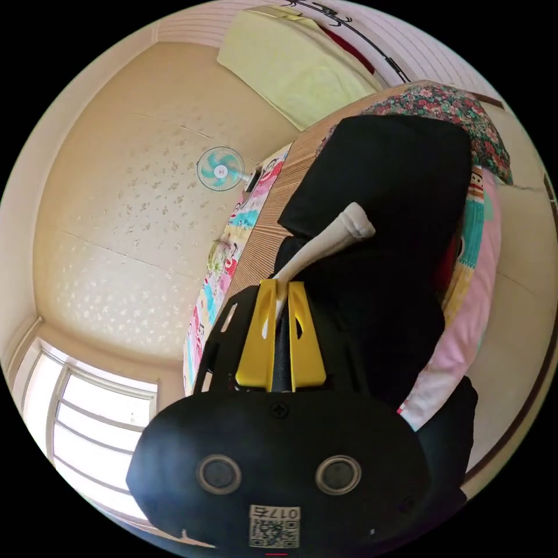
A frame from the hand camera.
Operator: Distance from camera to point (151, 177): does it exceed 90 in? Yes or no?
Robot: No.
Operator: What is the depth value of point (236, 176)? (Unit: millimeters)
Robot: 1187 mm.
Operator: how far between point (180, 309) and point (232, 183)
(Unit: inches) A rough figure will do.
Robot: 55 in.
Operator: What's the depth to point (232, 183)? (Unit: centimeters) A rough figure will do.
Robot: 123 cm.
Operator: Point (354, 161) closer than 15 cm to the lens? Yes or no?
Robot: No.
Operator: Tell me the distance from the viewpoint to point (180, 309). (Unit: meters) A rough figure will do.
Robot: 1.60 m.
